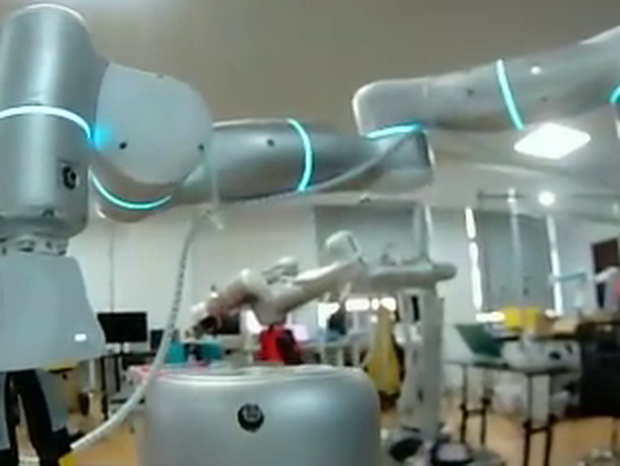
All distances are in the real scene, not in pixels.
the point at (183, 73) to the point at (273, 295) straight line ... 1.88 metres
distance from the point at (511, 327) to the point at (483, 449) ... 3.02 metres
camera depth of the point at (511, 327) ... 4.42 metres
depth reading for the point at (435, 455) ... 1.70 metres
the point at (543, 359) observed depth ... 1.86 metres
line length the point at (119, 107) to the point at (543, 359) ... 2.17 metres
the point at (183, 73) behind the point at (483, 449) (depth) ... 0.88 metres
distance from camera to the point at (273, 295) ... 1.51 metres
